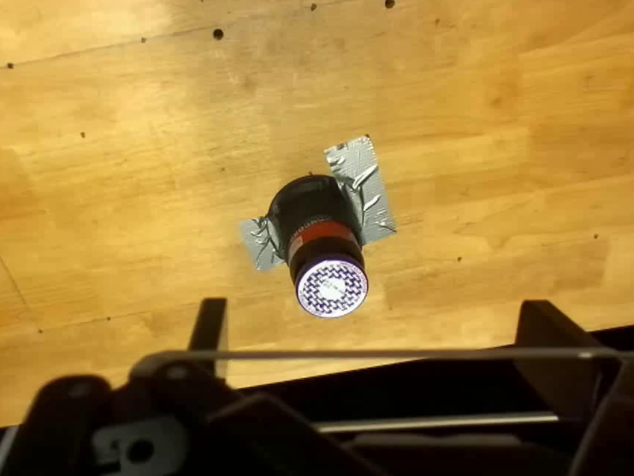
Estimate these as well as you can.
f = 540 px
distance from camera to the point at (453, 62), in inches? About 21.2in
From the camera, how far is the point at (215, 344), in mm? About 128mm
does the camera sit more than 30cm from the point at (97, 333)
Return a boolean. True
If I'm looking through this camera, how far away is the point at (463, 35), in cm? About 52.5cm
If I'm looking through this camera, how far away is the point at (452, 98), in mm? About 558mm
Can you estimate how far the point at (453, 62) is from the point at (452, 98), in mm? About 36mm
